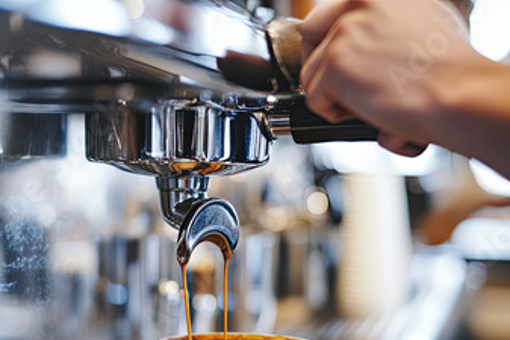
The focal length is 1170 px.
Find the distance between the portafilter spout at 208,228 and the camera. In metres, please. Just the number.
0.581
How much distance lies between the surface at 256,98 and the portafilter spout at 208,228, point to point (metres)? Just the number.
0.071
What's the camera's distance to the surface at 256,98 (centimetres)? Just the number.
59.2
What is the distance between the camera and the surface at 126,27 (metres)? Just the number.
0.515
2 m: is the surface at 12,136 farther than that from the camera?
no
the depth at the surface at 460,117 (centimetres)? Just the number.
49.1
